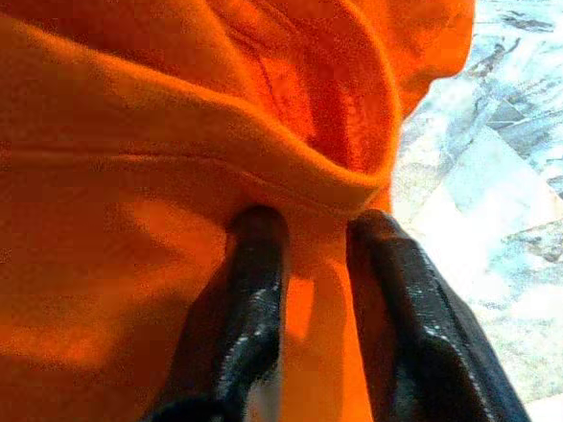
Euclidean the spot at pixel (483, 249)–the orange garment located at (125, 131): 82.9cm
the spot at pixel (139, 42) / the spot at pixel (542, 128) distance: 108.6cm
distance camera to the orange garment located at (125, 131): 7.0cm
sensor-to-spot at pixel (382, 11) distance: 11.2cm
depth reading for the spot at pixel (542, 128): 91.9cm
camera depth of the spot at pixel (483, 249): 77.0cm
